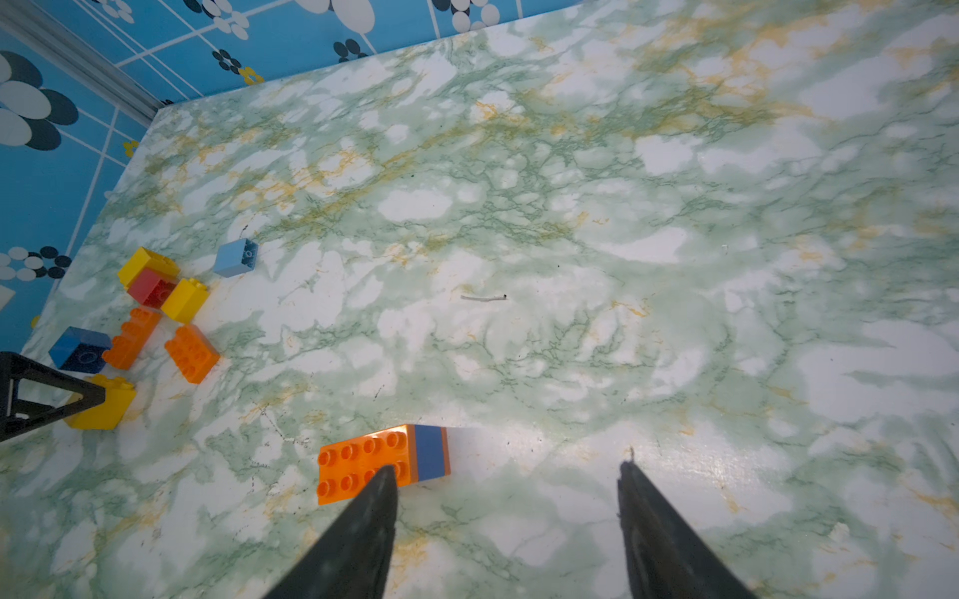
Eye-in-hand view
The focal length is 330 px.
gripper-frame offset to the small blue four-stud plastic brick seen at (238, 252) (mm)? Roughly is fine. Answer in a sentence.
It's 290 mm left, 37 mm down and 278 mm forward.
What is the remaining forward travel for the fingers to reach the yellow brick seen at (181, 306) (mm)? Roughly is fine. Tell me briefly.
247 mm forward.
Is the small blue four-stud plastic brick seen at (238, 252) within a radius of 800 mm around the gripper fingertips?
yes
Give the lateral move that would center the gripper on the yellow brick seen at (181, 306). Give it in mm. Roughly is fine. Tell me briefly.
Around 344 mm left.
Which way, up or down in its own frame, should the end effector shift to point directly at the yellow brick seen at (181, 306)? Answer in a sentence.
For pointing at the yellow brick seen at (181, 306), the required vertical shift in the gripper's frame is down.
